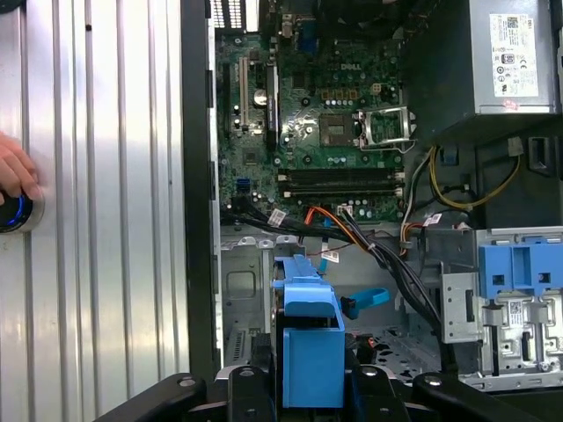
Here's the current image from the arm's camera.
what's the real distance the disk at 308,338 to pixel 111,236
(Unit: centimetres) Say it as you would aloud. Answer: forty centimetres
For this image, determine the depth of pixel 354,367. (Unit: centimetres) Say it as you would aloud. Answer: twelve centimetres
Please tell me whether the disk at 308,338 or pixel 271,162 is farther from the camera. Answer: pixel 271,162
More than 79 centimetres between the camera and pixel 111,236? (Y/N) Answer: N
